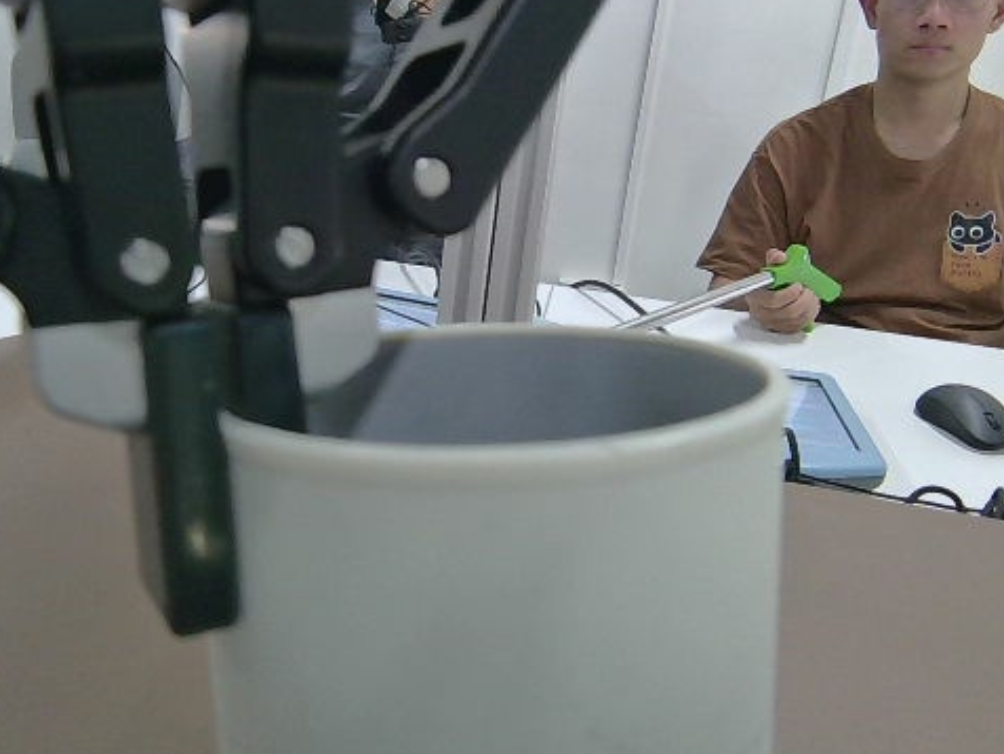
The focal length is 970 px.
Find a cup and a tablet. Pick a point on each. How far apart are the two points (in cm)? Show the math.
Cup: pixel (510, 548), depth: about 11.2 cm
Tablet: pixel (838, 449), depth: about 86.7 cm
Gap in the image plane: about 38.1 cm
Depth gap = 86.7 - 11.2 = 75.5 cm
Straight-line distance = sqrt(gap in the image plane^2 + depth gap^2) = sqrt(38.1^2 + 75.5^2) = 84.6 cm
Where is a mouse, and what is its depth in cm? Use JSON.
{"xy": [969, 415], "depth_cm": 98.1}
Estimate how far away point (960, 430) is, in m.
0.982
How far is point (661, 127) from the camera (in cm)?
244.8
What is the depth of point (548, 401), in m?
0.173
